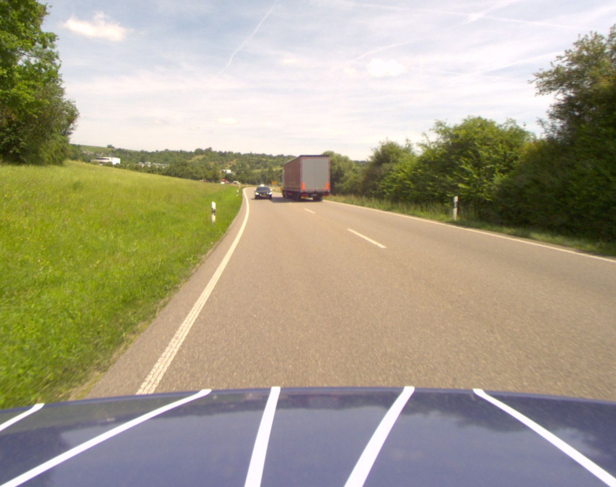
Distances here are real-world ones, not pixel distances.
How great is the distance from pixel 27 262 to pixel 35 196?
27.4ft

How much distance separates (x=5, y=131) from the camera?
28.4m

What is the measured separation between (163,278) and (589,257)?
8835mm

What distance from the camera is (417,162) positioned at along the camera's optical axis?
25252mm

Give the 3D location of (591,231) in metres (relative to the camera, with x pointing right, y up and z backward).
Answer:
(7.58, 0.40, -11.44)

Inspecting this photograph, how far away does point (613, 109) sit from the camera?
37.0 ft

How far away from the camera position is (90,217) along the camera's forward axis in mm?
12417

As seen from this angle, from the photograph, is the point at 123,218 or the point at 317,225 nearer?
the point at 123,218

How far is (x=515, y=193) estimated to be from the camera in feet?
48.0

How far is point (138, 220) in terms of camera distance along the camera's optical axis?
14113mm

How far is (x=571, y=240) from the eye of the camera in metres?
10.4

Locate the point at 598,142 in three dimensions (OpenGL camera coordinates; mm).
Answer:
(7956, 2857, -11375)

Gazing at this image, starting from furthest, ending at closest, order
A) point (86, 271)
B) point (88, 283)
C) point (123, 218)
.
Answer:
point (123, 218), point (86, 271), point (88, 283)

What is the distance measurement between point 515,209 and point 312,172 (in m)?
19.0

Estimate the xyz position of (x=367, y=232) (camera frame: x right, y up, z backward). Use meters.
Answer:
(1.89, 0.45, -13.45)

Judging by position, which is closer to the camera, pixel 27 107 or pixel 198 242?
pixel 198 242

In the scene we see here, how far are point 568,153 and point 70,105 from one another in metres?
32.0

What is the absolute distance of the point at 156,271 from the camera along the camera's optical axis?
24.1ft

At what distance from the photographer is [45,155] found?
34038 millimetres

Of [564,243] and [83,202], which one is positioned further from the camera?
[83,202]

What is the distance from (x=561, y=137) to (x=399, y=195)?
11749mm

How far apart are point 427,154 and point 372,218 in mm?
7823

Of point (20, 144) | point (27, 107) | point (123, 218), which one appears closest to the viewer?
point (123, 218)
